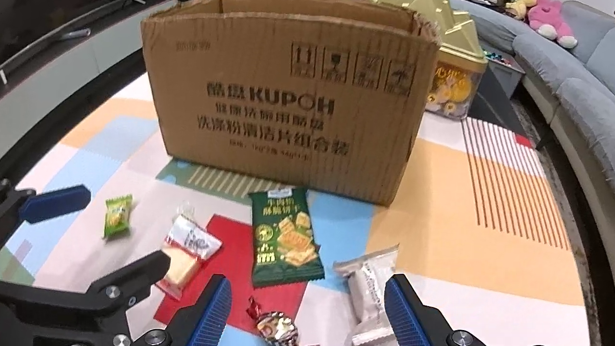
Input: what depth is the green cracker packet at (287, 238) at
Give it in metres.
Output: 0.226 m
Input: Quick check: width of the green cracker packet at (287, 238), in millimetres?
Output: 48 mm
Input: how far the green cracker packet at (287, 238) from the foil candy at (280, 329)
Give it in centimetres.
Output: 7.5 cm
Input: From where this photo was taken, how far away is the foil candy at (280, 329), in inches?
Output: 6.7 in
